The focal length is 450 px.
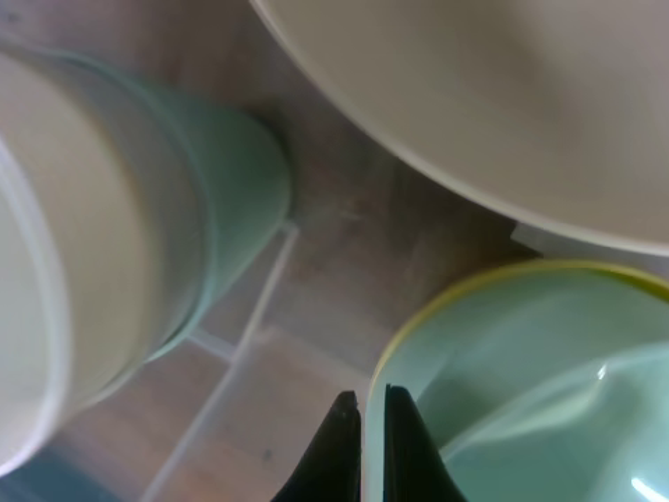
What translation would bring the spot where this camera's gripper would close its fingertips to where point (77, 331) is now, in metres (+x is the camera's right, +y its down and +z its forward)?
(-0.045, -0.022, -0.023)

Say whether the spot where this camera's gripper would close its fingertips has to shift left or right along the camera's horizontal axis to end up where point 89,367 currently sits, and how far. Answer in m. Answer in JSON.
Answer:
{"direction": "left", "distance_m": 0.046}

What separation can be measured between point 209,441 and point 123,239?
0.200 m

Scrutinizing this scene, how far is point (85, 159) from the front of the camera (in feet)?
0.251

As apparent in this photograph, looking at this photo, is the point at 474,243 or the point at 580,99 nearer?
the point at 580,99

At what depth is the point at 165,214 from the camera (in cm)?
9.1

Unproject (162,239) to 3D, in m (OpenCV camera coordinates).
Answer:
(-0.033, -0.002, 0.088)

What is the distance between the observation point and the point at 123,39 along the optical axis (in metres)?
0.196

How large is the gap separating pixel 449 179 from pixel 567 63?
10.5cm

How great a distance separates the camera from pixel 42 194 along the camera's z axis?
6.8 cm

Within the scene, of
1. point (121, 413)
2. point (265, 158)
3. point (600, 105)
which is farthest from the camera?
point (121, 413)

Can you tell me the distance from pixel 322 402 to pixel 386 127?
0.168 metres

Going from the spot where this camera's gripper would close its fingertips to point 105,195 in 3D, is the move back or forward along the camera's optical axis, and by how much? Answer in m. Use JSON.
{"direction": "back", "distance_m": 0.017}

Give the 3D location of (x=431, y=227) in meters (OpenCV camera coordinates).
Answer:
(0.040, -0.009, 0.185)

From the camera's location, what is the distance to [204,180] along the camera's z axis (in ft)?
0.360

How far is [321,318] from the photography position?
209 millimetres

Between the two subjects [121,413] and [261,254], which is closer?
[261,254]

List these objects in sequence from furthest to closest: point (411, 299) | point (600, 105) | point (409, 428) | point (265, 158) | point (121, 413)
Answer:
1. point (121, 413)
2. point (411, 299)
3. point (265, 158)
4. point (600, 105)
5. point (409, 428)

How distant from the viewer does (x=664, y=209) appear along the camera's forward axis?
90 millimetres

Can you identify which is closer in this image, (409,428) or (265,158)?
(409,428)

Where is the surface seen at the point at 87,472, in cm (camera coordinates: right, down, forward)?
(-14.7, 13.2, 27.7)

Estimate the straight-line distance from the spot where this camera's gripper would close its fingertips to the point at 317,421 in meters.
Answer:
0.142

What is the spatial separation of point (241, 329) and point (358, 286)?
0.208ft

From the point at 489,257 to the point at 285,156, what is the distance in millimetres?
95

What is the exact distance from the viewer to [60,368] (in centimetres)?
7.2

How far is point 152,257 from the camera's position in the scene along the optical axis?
0.086 metres
